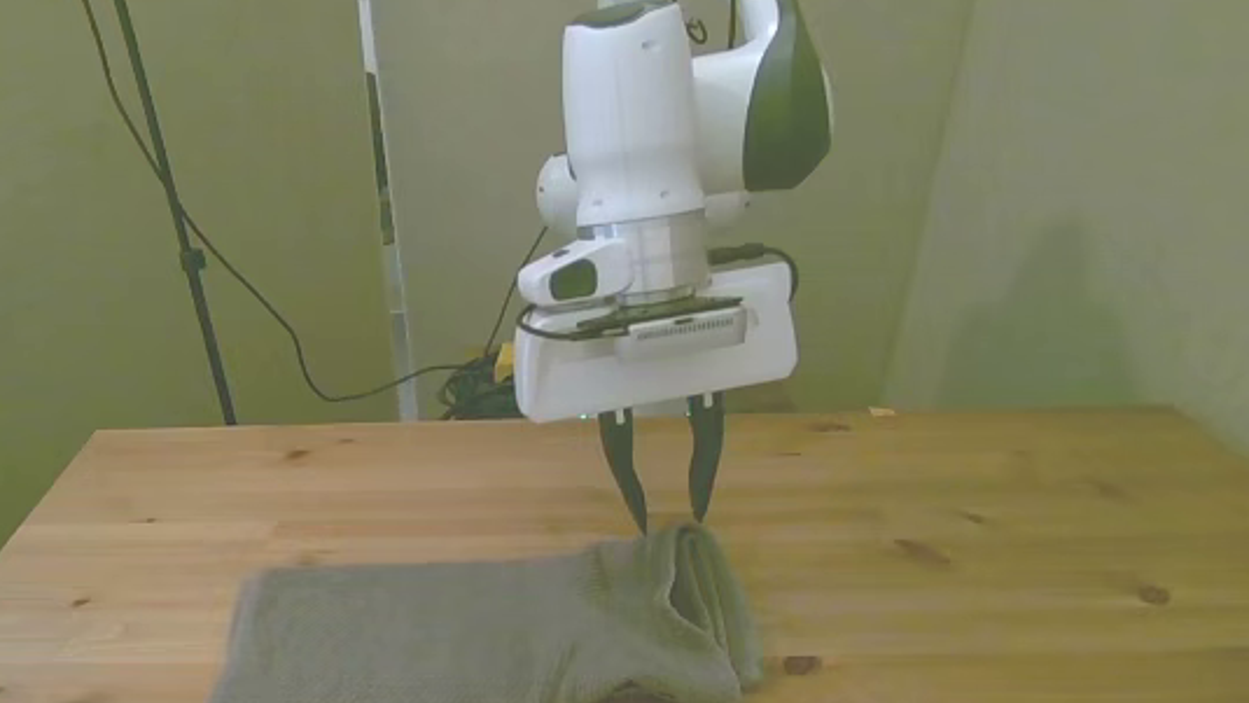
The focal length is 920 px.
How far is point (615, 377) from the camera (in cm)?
62.9
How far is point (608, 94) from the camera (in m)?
0.559
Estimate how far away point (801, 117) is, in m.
0.610
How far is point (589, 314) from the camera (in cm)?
60.4
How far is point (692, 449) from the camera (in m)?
0.661
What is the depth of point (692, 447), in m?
0.660
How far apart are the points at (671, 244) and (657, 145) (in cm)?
6.0
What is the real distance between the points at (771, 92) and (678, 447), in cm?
24.7
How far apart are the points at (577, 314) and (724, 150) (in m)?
0.158
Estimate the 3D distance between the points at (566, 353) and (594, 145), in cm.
13.3
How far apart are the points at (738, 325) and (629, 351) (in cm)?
8.0
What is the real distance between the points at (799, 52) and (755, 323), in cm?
18.1
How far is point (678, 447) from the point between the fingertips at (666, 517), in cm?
5.3
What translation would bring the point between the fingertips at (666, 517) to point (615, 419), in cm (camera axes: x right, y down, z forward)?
-4.3, -7.0, -4.0
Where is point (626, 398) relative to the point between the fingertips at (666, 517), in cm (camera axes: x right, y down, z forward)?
-3.6, -8.4, -4.9
